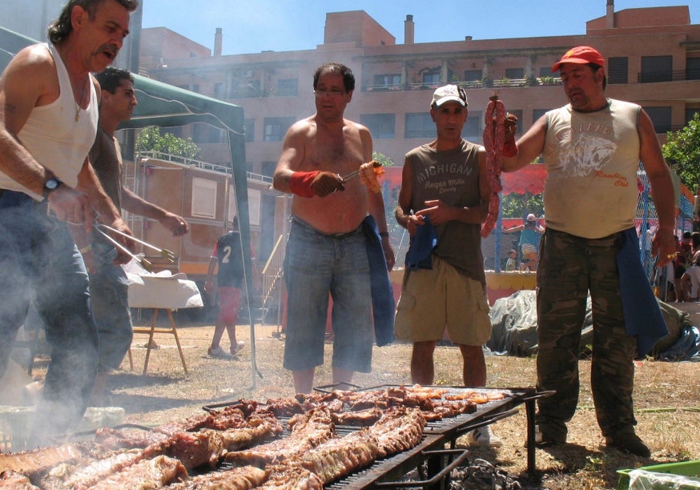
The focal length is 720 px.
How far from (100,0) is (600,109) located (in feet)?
9.81

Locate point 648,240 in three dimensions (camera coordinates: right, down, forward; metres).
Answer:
(6.52, -0.09, 15.93)

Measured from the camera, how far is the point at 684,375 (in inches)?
332

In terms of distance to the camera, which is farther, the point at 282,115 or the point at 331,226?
the point at 282,115

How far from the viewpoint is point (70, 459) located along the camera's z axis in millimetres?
2239

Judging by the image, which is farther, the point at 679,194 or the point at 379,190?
the point at 679,194

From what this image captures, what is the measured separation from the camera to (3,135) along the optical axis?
2815 millimetres

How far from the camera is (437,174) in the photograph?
16.1 feet

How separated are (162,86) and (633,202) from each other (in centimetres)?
471

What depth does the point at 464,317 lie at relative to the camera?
467 cm

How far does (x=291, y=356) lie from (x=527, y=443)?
1560mm

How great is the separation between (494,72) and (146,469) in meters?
51.1

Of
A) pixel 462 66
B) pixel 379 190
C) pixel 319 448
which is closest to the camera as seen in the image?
pixel 319 448

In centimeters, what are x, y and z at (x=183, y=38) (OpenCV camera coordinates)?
(-712, -881, 3108)

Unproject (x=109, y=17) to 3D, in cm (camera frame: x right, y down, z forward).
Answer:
(-106, -100, 322)

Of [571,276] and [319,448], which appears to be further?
[571,276]

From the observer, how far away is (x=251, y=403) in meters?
3.24

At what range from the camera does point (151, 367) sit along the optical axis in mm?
8207

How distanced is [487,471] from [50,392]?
2.24 m

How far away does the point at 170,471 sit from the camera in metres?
2.04

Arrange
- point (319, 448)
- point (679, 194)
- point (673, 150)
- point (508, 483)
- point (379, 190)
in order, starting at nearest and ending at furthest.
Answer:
point (319, 448) < point (508, 483) < point (379, 190) < point (679, 194) < point (673, 150)

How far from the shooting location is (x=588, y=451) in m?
4.51

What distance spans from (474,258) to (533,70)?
154ft
